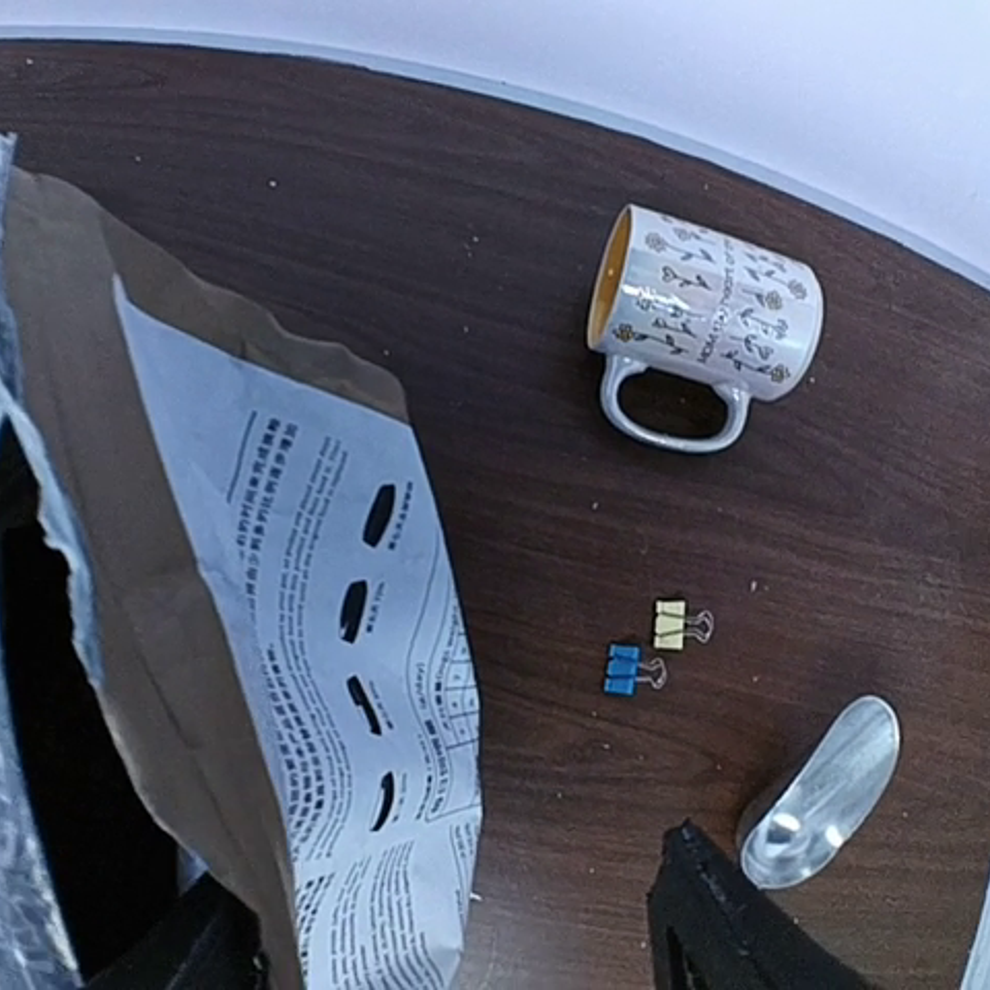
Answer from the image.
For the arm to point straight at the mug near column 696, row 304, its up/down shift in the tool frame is 1.5 in up.
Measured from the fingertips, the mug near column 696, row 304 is 12.4 in away.
